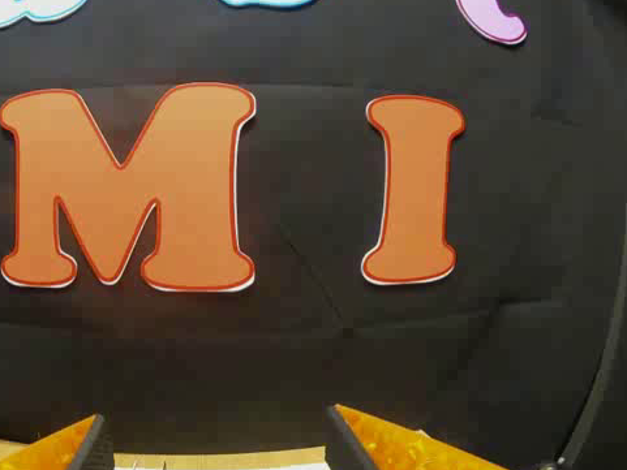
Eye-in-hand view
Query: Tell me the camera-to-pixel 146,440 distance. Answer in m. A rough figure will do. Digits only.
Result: 0.58
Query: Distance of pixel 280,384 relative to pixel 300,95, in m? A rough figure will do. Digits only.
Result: 0.46
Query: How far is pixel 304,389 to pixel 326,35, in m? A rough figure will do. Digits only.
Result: 0.57
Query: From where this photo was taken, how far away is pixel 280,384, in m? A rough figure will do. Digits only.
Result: 0.58
